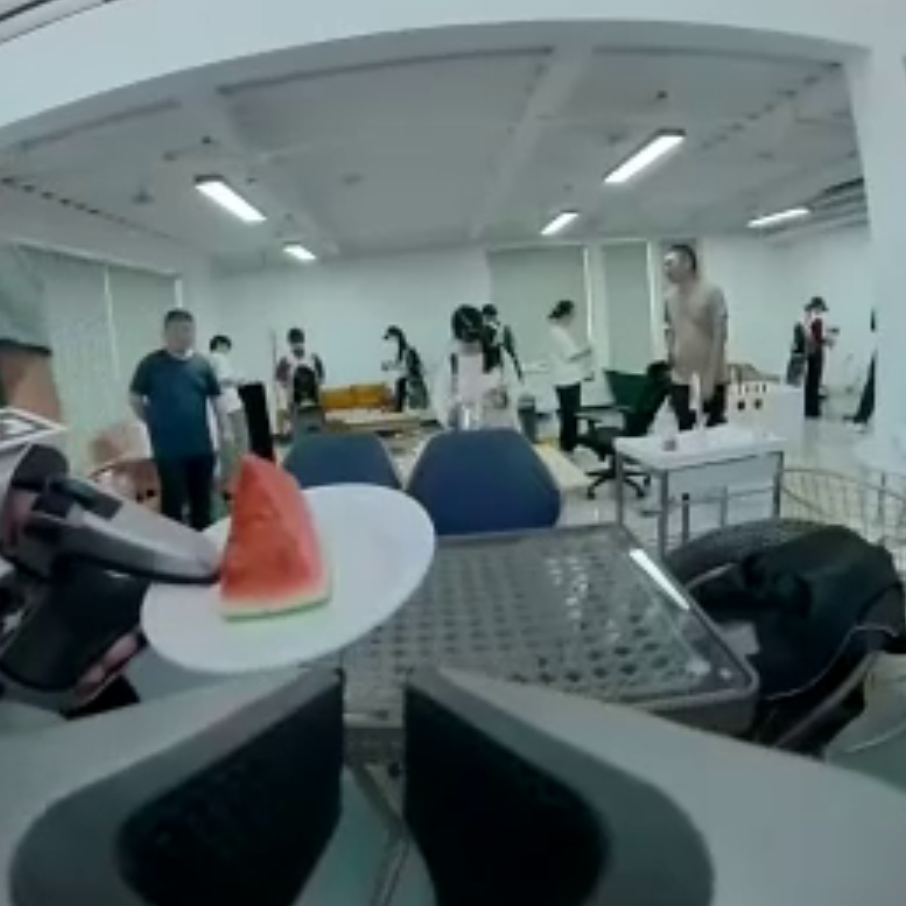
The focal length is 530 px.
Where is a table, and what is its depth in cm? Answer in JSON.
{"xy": [557, 610], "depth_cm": 82.9}
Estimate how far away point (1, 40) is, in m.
2.079
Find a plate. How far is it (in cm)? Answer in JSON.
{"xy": [376, 550], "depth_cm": 26.7}
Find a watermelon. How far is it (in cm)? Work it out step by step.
Location: (274, 533)
Edges: (229, 533), (316, 533)
Apparent size = 316 - 229 = 87 px
Physical size ≈ 4.2 cm
Distance = focal length × physical size / apparent size = 530 × 4.2 / 87 = 25.6 cm
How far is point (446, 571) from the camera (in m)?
1.025
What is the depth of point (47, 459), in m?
0.265
